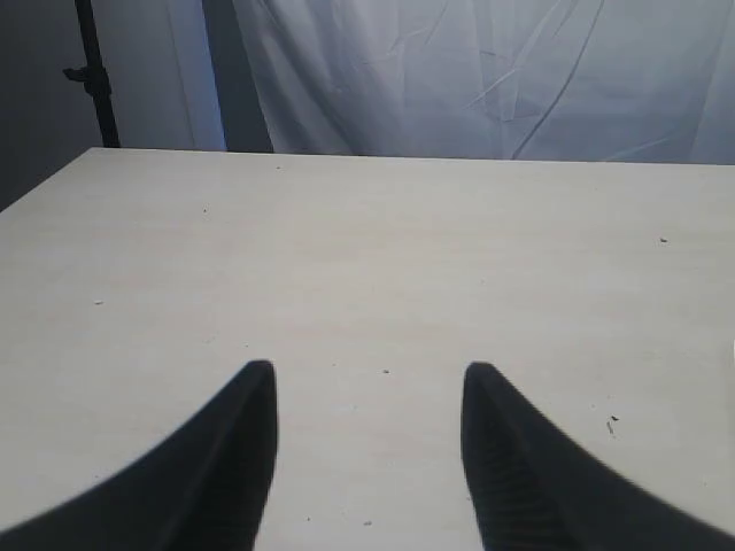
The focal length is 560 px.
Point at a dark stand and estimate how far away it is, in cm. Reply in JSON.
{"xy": [98, 75], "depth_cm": 76.3}
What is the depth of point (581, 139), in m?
0.805
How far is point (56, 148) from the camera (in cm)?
104.7
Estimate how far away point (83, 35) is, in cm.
73.5
